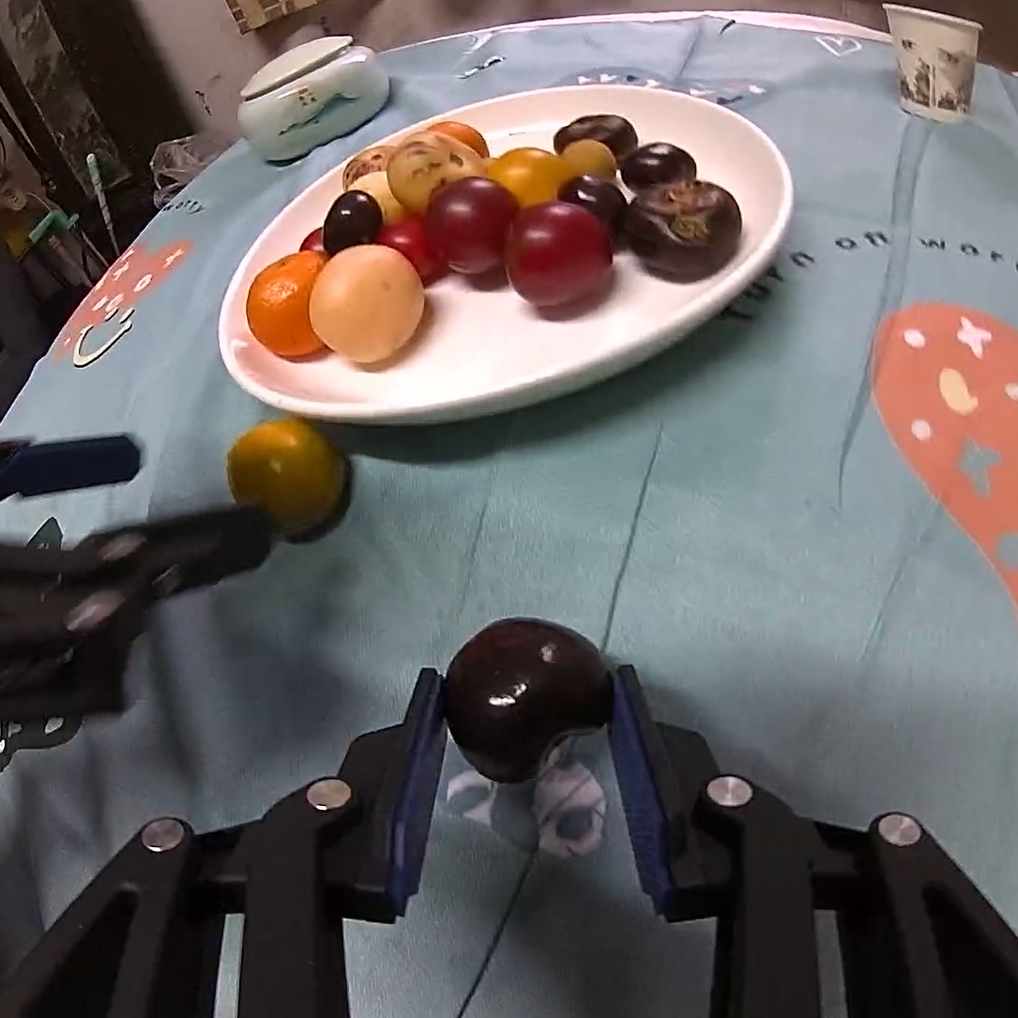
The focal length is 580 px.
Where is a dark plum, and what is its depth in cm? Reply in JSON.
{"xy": [525, 701], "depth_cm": 10.8}
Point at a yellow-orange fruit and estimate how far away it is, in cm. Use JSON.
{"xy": [286, 476], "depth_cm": 16.9}
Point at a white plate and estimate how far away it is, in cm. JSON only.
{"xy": [690, 321], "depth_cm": 14.8}
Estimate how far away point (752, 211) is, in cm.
18.4
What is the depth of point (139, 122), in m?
0.932
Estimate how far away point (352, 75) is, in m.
0.337
